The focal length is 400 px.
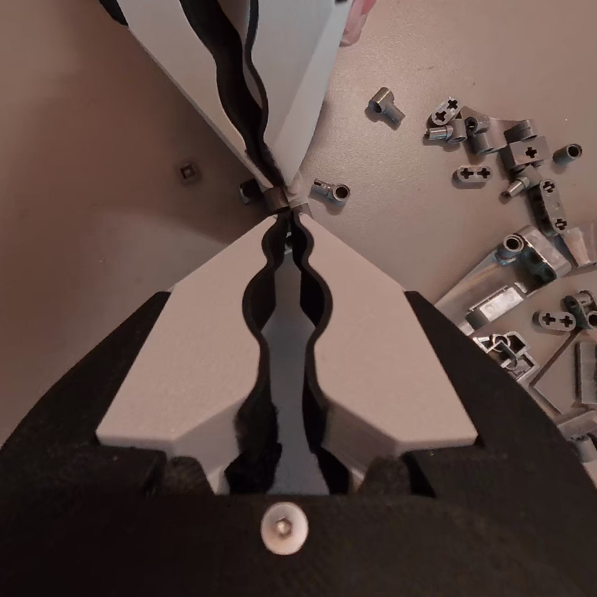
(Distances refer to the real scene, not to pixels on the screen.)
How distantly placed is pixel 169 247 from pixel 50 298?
0.050 m

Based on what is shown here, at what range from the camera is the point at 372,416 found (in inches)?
2.77

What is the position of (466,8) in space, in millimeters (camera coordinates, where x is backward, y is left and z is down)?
(-167, -75, -133)

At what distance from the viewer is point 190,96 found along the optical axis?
0.110 meters

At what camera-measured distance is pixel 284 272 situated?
0.162m

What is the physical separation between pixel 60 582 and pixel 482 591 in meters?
0.047

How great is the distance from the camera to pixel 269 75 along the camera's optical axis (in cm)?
9.8

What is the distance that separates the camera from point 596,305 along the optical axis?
0.164 meters

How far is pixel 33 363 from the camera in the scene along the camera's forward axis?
155 millimetres

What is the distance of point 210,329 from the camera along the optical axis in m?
0.084

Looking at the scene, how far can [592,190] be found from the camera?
6.75 inches

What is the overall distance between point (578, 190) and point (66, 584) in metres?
0.208

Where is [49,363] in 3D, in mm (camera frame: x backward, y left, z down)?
(-155, 97, 23)

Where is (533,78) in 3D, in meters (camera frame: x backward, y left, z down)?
(-0.169, -0.104, -0.100)

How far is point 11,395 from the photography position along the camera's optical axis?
0.154m
